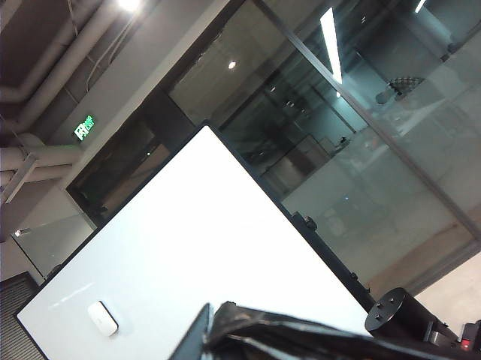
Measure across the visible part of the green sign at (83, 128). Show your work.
Actual size ~ 22.6 cm
Edge pixels: (77, 136), (93, 118)
Size in pixels = sqrt((93 - 77)**2 + (136 - 118)**2) = 24 px
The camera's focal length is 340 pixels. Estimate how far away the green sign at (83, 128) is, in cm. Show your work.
Depth = focal length * actual size / size in pixels = 340 * 22.6 / 24 = 320.2 cm
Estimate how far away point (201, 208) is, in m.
1.109
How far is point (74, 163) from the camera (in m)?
3.082
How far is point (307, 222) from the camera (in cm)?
104.4
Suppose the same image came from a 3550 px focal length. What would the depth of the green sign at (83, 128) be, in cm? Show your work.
Depth = focal length * actual size / size in pixels = 3550 * 22.6 / 24 = 3342.9 cm
